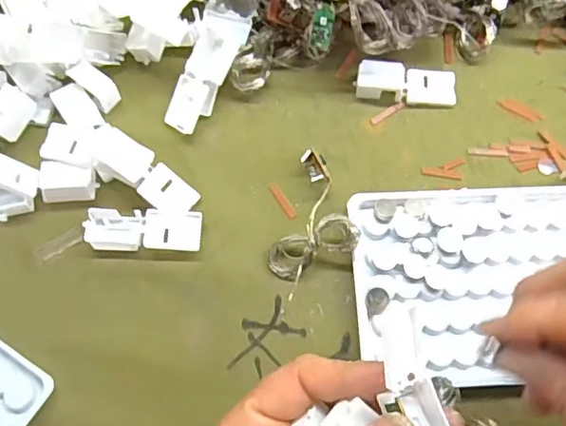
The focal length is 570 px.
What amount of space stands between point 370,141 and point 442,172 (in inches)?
1.62

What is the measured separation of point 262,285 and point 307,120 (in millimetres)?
94

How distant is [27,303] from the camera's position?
0.883 feet

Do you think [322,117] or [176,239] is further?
[322,117]

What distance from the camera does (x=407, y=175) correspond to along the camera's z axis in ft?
0.984

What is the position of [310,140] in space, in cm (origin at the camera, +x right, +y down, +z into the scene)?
(1.5, -3.9, 30.4)

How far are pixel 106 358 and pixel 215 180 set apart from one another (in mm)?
101

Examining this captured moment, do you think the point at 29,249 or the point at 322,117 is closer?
the point at 29,249

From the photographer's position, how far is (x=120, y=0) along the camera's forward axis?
29.0cm

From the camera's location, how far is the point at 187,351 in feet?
0.872

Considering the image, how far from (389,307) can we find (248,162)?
0.340 feet

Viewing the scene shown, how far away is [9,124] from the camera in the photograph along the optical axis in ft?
0.954

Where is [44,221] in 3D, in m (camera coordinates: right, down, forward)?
(-0.122, 0.004, 0.289)

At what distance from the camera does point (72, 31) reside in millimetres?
281

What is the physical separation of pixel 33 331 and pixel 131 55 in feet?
0.503

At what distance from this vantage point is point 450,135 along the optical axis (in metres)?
0.307

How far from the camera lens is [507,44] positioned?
12.90 inches

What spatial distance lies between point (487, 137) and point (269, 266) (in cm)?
13.8

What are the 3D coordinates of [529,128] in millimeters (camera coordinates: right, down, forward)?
(134, -46, 308)

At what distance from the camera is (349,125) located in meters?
0.308
